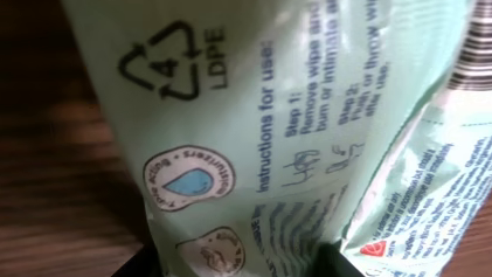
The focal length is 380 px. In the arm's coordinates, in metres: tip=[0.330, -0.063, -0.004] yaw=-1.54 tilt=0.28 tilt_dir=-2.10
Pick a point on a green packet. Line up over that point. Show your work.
Green packet: pixel (271, 28)
Going straight down, the gripper lands at: (233, 262)
Error right in the picture ≈ 0.003 m
Error up in the picture ≈ 0.063 m
Picture right, in the arm's axes = (cos(yaw), sin(yaw)) = (cos(-1.54), sin(-1.54)) = (0.031, -1.000)
Picture up, in the arm's axes = (-sin(yaw), cos(yaw)) = (1.000, 0.031)
Move = error right × picture right + error up × picture up = 0.003 × (0.031, -1.000) + 0.063 × (1.000, 0.031) = (0.063, -0.001) m
Goal = tip + move = (0.330, -0.063) + (0.063, -0.001) = (0.393, -0.064) m
Length of the move = √(0.063² + (-0.001)²) = 0.063 m
Lined up before the move (within 0.02 m)? 0.063 ≥ 0.02, so no
